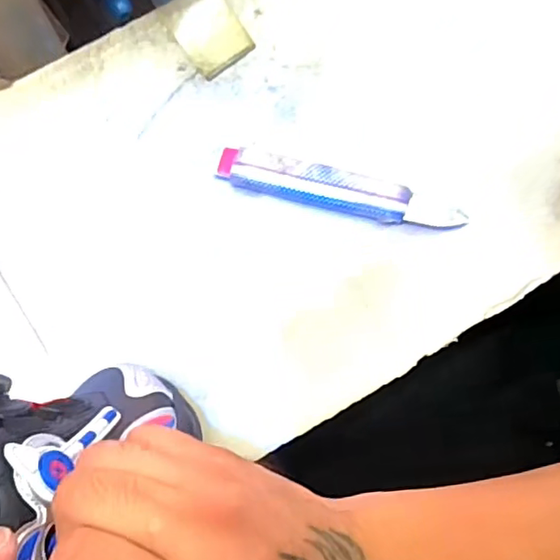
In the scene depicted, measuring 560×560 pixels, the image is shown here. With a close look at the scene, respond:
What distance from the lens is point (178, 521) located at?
18.7 centimetres

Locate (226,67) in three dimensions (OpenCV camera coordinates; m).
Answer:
(-0.037, -0.146, 0.393)

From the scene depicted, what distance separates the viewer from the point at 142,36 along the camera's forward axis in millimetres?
395

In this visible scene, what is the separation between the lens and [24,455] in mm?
213

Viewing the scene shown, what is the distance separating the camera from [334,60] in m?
0.39

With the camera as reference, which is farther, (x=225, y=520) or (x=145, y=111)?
(x=145, y=111)

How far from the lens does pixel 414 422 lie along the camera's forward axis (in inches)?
18.92

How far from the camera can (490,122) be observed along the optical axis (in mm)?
389

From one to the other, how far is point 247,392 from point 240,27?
9.79 inches

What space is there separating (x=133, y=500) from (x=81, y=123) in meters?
0.27

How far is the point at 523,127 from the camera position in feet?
1.28

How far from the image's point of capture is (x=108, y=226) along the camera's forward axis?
1.235 feet

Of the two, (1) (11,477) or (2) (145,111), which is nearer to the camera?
(1) (11,477)

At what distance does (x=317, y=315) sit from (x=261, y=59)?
0.592 ft

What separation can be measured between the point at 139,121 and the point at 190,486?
264mm

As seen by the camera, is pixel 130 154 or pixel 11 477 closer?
pixel 11 477

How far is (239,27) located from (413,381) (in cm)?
30.8

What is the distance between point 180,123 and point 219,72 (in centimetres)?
4.5

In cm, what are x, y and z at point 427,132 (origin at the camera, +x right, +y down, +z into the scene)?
(10.0, -10.0, 38.6)

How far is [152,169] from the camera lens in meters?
0.38

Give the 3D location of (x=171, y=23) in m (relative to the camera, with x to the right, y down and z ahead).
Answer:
(-0.075, -0.177, 0.395)
